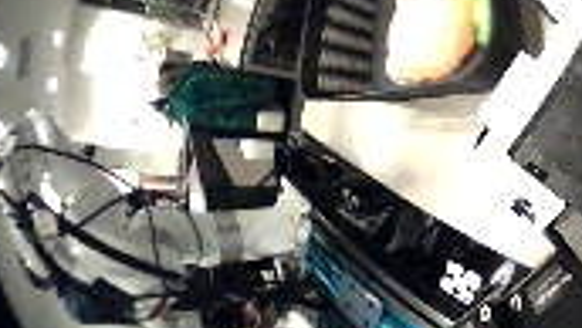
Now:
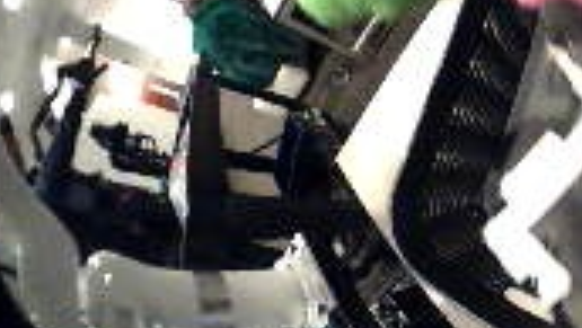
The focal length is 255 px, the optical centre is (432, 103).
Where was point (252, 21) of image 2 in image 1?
[222, 81]
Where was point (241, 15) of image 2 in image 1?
[212, 79]
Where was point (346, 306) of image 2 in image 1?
[322, 206]
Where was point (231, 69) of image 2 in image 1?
[217, 128]
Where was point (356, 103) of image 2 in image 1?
hidden
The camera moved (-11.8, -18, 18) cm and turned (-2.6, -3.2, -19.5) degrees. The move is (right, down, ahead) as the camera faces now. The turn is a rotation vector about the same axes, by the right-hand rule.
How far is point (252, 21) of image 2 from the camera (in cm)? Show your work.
Match in image 1: (222, 81)
Lens distortion: too large to triangulate
Depth by eye ≈ 145.9 cm
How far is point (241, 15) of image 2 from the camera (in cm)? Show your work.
Match in image 1: (212, 79)
Lens distortion: too large to triangulate
Depth by eye ≈ 139.9 cm
